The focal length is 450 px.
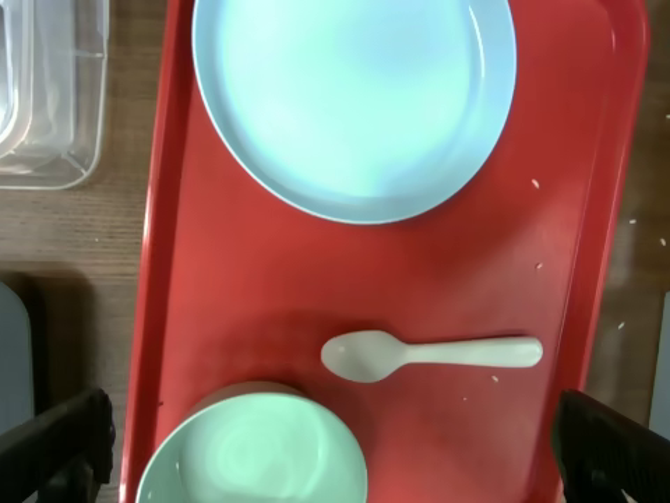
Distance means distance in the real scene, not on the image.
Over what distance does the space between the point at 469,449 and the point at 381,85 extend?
0.251m

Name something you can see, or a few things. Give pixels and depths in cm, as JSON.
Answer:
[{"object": "plate", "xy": [356, 98], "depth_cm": 26.4}]

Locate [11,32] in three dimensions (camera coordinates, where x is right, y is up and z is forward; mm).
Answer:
(-154, 104, 214)

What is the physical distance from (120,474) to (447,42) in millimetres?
318

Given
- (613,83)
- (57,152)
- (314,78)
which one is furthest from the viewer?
(613,83)

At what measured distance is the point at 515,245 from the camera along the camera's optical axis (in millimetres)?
306

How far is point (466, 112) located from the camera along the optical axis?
0.278 metres

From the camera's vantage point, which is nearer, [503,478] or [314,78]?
[314,78]

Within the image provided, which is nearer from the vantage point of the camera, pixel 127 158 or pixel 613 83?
pixel 127 158

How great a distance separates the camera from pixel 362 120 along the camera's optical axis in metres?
0.266

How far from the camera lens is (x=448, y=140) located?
0.913ft

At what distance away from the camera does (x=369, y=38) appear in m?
0.261

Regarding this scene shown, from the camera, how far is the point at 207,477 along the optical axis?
0.268m

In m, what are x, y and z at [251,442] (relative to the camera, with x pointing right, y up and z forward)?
(-0.050, -0.115, 0.272)

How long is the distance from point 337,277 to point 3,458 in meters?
0.218

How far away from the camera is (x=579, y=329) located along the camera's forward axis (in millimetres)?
317

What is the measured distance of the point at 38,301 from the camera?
24.0 centimetres

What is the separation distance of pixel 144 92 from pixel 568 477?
249mm
